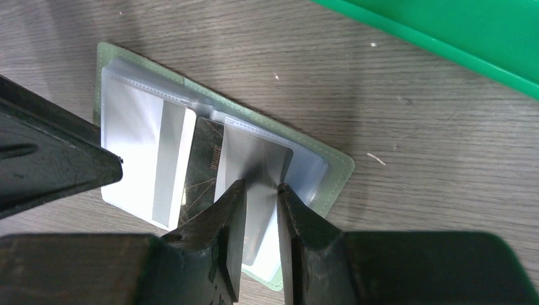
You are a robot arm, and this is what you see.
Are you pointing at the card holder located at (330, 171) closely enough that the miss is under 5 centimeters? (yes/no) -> yes
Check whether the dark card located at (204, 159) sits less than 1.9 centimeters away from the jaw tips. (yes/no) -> no
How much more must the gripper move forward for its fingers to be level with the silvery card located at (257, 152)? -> Estimated 1.3 centimeters.
